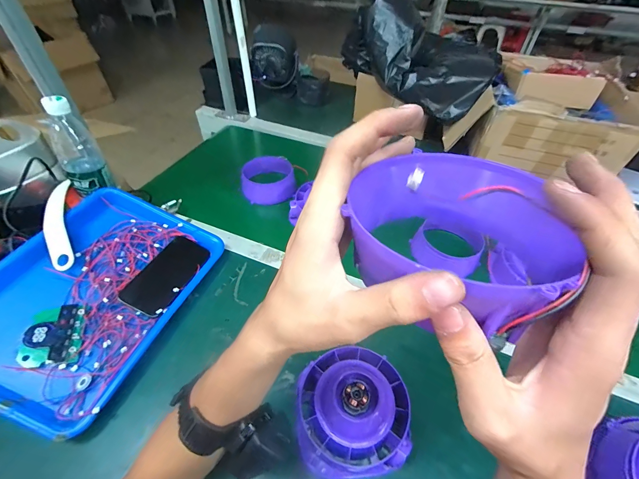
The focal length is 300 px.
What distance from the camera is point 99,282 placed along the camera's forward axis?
1.535ft

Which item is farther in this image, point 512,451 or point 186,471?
point 186,471

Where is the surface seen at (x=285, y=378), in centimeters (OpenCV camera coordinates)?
(-4.6, 19.3, 40.8)

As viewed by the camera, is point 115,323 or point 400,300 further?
point 115,323

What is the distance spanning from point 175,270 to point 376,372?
0.353m

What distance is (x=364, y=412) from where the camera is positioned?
33.3 cm

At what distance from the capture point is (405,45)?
26.57 inches

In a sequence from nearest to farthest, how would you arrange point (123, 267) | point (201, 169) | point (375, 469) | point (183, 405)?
1. point (183, 405)
2. point (375, 469)
3. point (123, 267)
4. point (201, 169)

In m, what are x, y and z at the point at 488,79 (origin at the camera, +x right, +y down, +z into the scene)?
(0.392, -0.368, 0.683)

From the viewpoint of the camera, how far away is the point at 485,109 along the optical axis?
64.8cm

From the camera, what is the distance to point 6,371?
38.2 cm

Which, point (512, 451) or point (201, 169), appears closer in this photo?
point (512, 451)

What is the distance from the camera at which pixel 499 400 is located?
0.131m

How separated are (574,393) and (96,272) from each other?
581 millimetres

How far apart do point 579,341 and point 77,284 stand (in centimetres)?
58.9

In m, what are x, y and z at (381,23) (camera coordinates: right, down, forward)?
(0.138, -0.481, 0.667)

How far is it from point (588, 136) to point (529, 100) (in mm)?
140

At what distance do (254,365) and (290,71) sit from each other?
1.013 m

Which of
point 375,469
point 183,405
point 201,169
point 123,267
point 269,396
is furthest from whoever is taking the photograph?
point 201,169

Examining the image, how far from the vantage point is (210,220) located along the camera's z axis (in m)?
0.894

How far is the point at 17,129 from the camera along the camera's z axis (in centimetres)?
60.0

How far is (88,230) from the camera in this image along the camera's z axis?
52.4 centimetres

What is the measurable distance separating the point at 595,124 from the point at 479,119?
208mm
